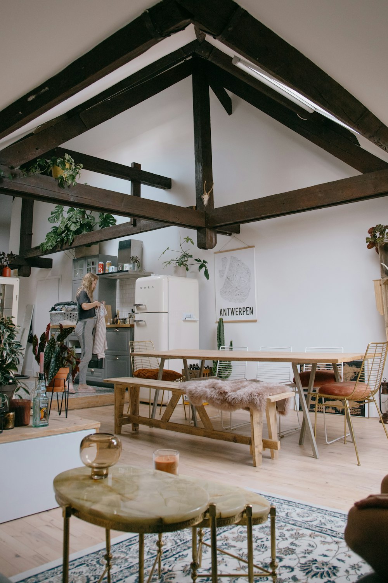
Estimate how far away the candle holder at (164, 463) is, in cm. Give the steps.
Endpoints: (153, 461), (178, 461)
Actual size ≈ 9.5 cm
Size in the image = 178 - 153 = 25 px
Focal length ≈ 430 px
Distance from the camera = focal length · actual size / size in the image = 430 · 9.5 / 25 = 163.4 cm
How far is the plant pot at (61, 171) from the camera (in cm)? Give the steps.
Endpoints: (51, 168), (70, 168)
Actual size ≈ 20.6 cm
Size in the image = 70 - 51 = 19 px
Distance from the camera = focal length · actual size / size in the image = 430 · 20.6 / 19 = 466.2 cm
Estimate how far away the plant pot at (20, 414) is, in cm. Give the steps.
Endpoints: (19, 398), (19, 426)
Actual size ≈ 17.2 cm
Size in the image = 426 - 398 = 28 px
Distance from the camera = focal length · actual size / size in the image = 430 · 17.2 / 28 = 264.1 cm
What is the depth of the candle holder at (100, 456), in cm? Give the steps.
Endpoints: (100, 433), (100, 479)
Actual size ≈ 15.5 cm
Size in the image = 479 - 433 = 46 px
Distance from the camera = focal length · actual size / size in the image = 430 · 15.5 / 46 = 144.9 cm
